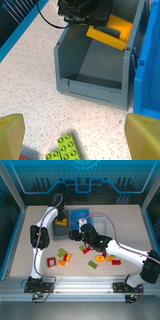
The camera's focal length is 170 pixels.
- Which ways, and how much each, should the gripper shift so its fingertips land on the green brick at <65, 147>?
(a) left by 1.5 cm, then up by 21.6 cm, then forward by 14.0 cm
(b) left by 1.5 cm, then down by 21.6 cm, then forward by 14.0 cm
- b
- Where's the grey bin at <94, 86> relative to the claw, left or right?
(a) right
(b) left
- a
- Along the approach axis, how far is the grey bin at <94, 86> ahead of the jaws?
(a) 19.7 cm
(b) 31.3 cm
- a
